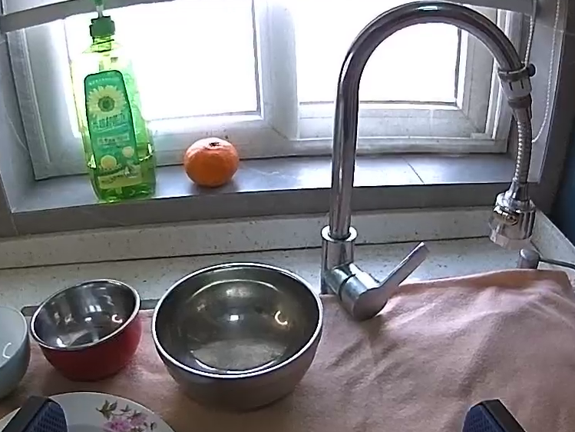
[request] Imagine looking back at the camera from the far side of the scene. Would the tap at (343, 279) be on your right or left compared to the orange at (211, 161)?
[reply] left
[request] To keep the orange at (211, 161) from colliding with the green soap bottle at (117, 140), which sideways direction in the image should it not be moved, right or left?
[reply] left
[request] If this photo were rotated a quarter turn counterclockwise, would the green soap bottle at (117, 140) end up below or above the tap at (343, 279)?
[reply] below
